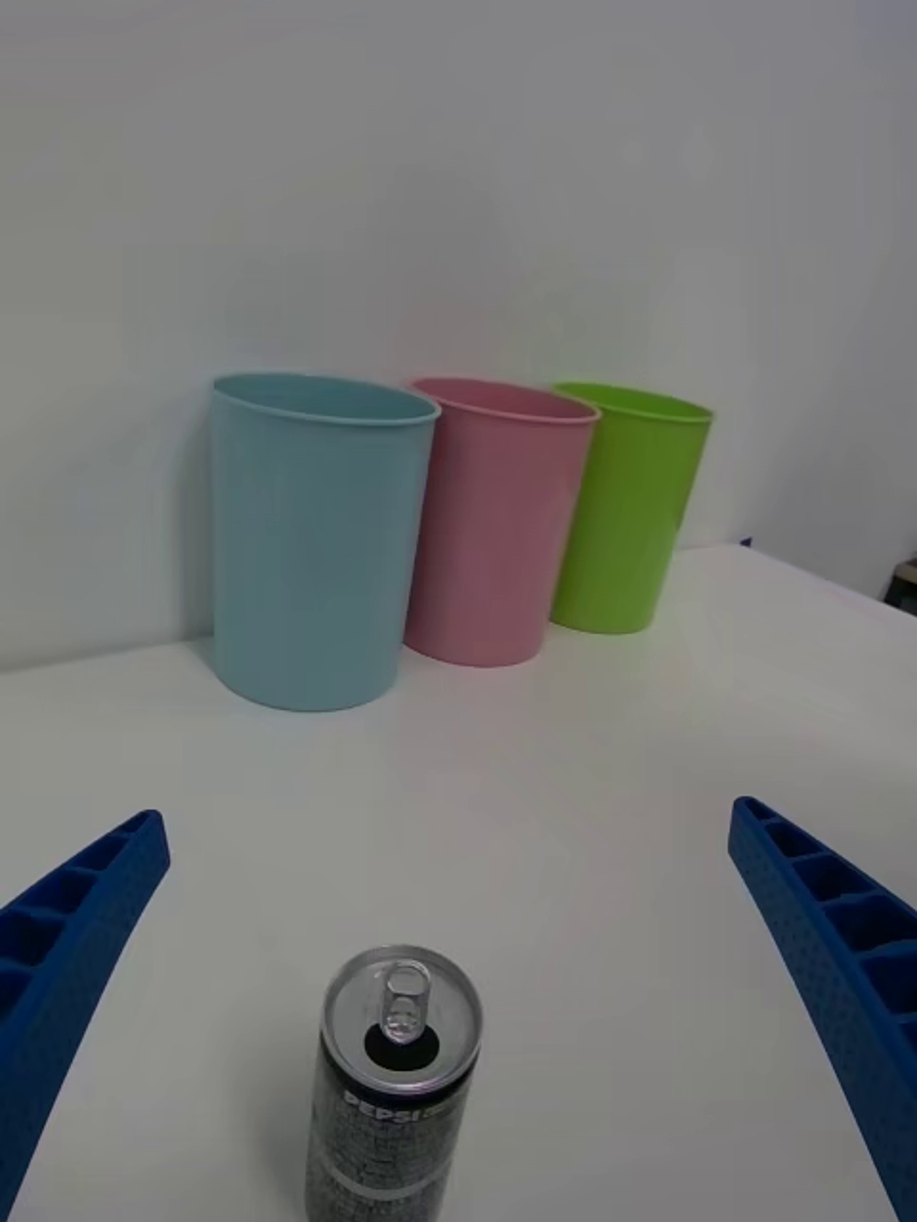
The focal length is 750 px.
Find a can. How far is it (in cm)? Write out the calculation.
Pixel: (396, 1083)
Opposite edges: (314, 1078), (467, 1095)
Apparent span = sqrt((467 - 314)**2 + (1095 - 1078)**2) = 154 px
Real span ~ 4.9 cm
Distance = focal length * real span / apparent span = 750 * 4.9 / 154 = 23.9 cm
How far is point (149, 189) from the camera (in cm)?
49.0
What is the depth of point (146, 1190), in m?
0.269
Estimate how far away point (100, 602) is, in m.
0.582
